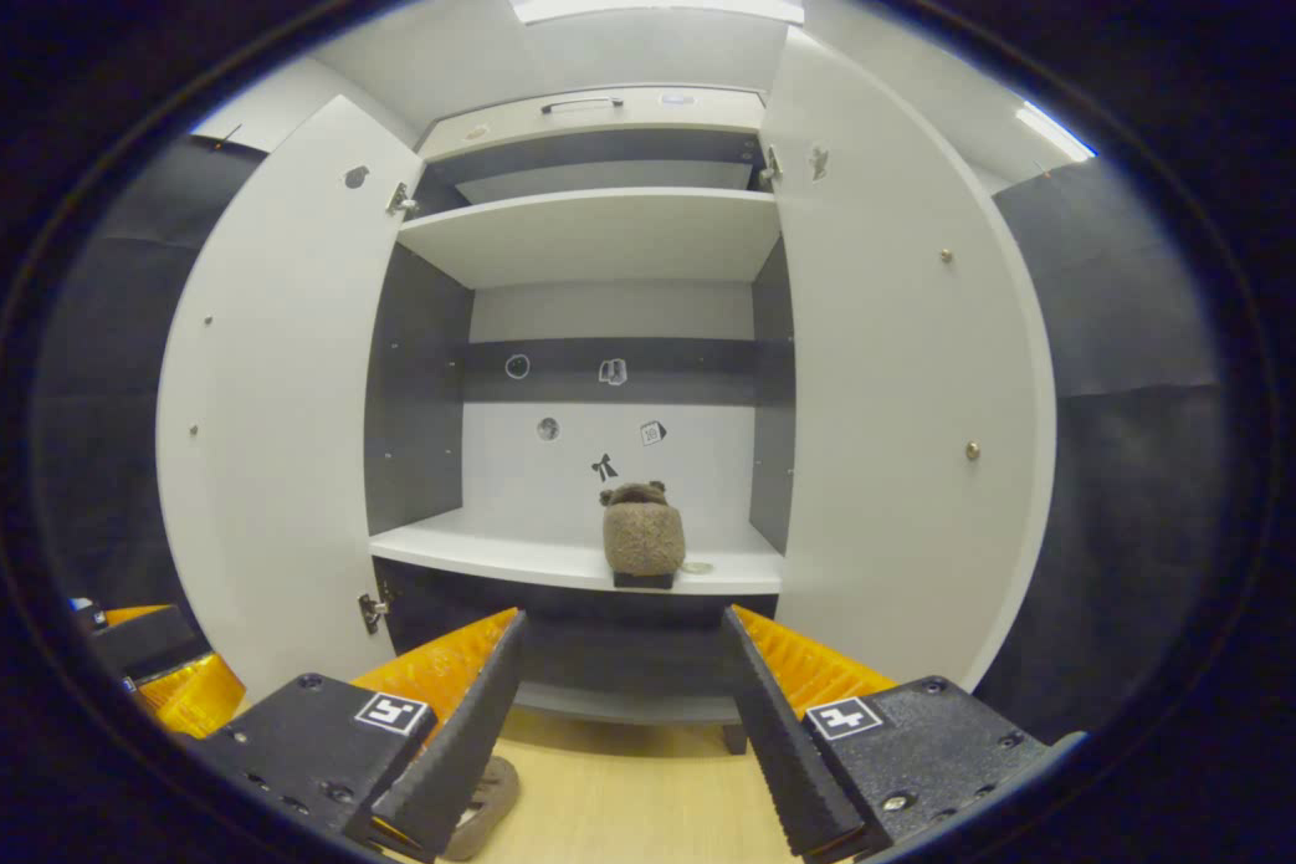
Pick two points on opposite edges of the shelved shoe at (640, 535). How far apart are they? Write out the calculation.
True size ≈ 6.9 cm
Edges: (602, 538), (683, 533)
Size in the image = √((683 - 602)² + (538 - 533)²) = 81 px
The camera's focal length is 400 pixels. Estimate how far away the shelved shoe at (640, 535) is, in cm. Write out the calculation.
Depth = focal length · true size / size in the image = 400 · 6.9 / 81 = 34.1 cm
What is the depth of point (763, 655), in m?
0.105
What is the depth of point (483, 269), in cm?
54.1
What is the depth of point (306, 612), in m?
0.270
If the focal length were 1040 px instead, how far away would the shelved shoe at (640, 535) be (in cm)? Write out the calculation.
Depth = focal length · true size / size in the image = 1040 · 6.9 / 81 = 88.6 cm
